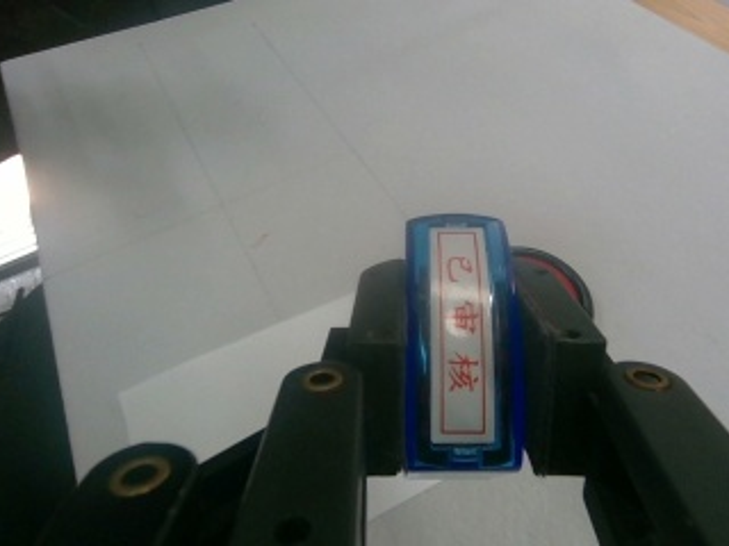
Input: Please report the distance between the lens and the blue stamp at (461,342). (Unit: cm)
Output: 8.5
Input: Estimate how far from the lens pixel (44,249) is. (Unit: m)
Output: 0.312
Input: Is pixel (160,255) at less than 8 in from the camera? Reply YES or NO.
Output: NO
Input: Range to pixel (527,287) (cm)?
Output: 8.8
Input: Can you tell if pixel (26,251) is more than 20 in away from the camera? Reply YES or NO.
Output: YES
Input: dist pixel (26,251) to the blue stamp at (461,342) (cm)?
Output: 143.8
